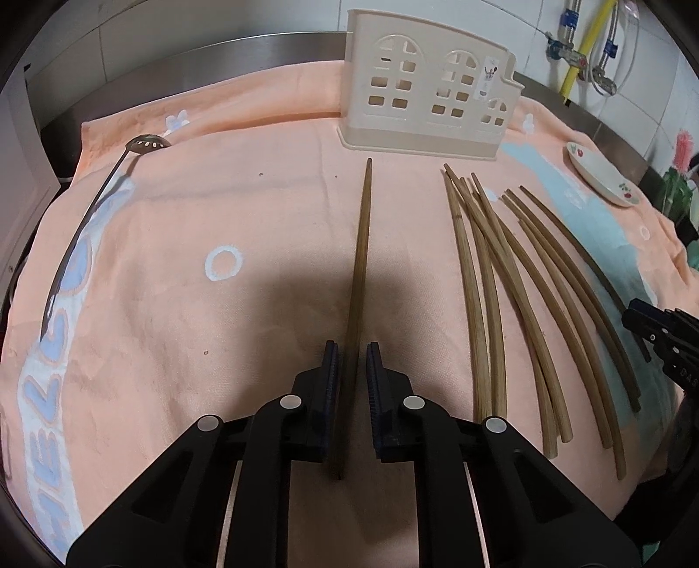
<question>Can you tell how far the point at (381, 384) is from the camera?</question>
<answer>Close to 3.4 inches.</answer>
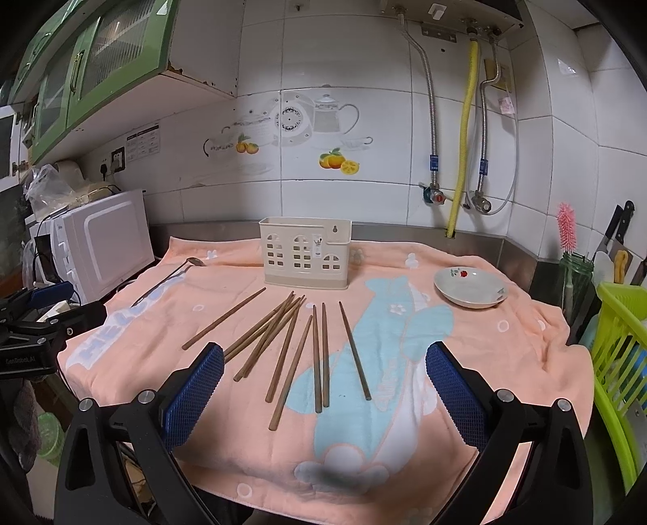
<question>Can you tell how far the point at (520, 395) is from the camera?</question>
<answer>Close to 9.4 inches.</answer>
